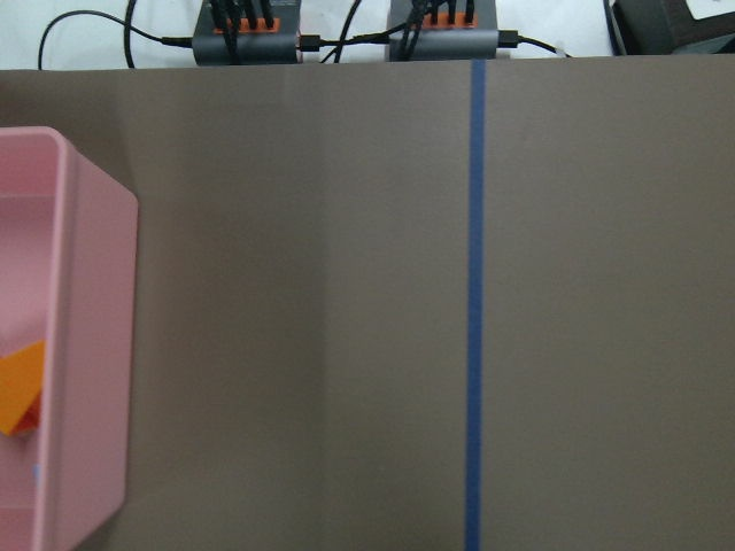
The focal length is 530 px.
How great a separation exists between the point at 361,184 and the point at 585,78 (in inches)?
6.85

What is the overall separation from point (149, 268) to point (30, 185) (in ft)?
0.319

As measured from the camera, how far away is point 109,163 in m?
0.386

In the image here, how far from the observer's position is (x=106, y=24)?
51.6 centimetres

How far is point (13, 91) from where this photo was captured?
1.298 feet

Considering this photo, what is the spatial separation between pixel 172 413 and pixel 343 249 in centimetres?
16.3

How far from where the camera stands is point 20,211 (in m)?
0.385

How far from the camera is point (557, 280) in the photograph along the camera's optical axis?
0.359m

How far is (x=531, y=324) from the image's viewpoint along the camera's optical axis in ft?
1.171

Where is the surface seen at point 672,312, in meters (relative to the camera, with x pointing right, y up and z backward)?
(0.202, -0.026, -0.352)

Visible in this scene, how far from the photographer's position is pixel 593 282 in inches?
14.08

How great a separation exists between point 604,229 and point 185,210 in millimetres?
292

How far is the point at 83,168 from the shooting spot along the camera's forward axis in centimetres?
30.1

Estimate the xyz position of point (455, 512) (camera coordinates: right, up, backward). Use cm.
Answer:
(5.6, -15.6, -34.7)

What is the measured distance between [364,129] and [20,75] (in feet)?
0.863

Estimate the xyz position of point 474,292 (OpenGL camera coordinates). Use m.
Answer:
(0.072, -0.012, -0.361)

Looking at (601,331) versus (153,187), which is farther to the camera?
(153,187)

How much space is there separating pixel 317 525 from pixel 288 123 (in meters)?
0.277

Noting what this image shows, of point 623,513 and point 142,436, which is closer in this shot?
point 623,513

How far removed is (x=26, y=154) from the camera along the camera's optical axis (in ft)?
1.020

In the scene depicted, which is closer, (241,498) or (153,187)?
(241,498)
